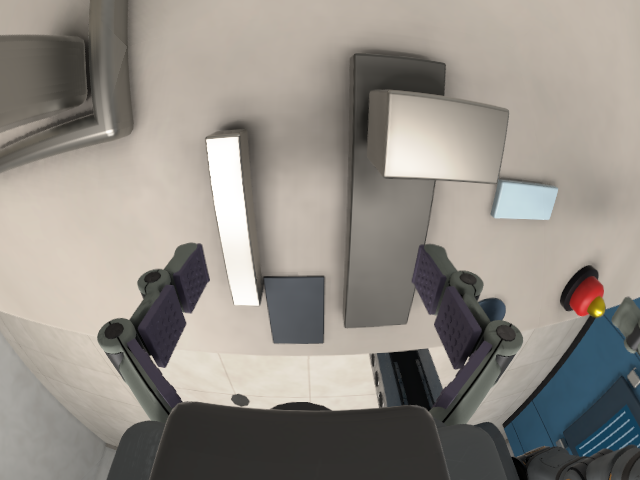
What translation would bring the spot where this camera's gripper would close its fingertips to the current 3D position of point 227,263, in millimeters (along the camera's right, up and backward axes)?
(-66, -7, -70)

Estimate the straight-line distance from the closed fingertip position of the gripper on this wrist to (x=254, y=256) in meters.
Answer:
0.09

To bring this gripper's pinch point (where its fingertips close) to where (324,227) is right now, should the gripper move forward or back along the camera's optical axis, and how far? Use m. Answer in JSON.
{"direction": "forward", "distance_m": 0.084}

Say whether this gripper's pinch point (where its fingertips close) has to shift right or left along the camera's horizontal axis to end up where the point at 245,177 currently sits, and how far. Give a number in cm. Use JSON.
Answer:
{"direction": "left", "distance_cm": 4.5}

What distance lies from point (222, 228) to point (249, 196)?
0.03 meters

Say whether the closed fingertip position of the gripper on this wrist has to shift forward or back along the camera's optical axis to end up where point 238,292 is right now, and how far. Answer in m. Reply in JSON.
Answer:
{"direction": "forward", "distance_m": 0.084}

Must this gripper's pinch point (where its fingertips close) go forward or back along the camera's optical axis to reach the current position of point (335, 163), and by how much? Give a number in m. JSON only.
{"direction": "forward", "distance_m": 0.059}

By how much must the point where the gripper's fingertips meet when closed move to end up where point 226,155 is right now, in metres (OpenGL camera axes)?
(-0.054, 0.065, -0.029)

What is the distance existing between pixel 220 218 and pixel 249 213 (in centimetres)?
2.1

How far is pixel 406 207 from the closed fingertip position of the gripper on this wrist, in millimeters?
91

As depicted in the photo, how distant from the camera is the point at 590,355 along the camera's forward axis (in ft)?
5.54

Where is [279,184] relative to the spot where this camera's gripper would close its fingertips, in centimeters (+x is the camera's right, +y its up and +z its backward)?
(-2.5, 5.2, -6.5)

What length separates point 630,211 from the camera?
221 mm

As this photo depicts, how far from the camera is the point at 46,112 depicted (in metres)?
0.12

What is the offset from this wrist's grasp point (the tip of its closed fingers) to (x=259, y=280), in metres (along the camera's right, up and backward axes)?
(-0.045, -0.022, -0.091)

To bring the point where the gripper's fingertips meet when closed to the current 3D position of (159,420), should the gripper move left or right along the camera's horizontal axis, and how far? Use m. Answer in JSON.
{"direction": "left", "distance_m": 0.039}

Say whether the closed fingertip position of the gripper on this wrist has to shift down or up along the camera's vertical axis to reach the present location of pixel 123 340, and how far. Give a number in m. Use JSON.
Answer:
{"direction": "down", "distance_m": 0.022}

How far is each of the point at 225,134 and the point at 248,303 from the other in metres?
0.14

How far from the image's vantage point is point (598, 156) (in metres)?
0.19

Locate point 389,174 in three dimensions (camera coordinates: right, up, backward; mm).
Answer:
(31, 29, -123)
